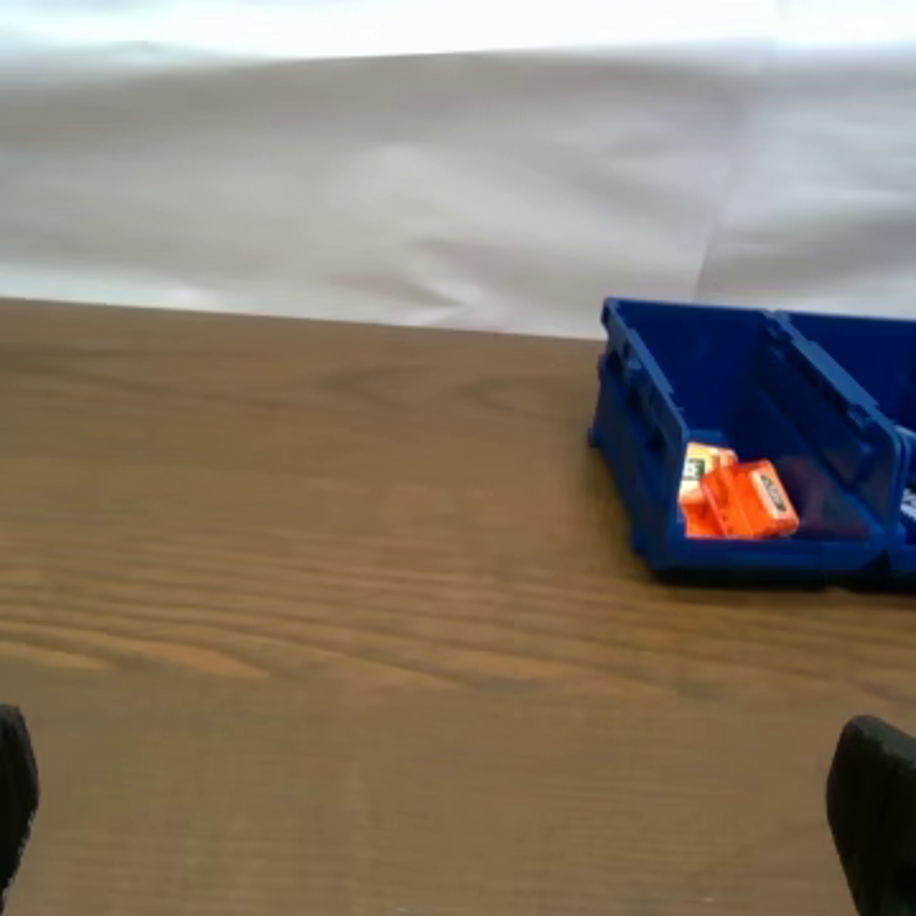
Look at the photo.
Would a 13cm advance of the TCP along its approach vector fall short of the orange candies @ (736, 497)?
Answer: yep
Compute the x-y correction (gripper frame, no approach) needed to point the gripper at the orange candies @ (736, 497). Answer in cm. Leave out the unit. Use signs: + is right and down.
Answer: 13, 12
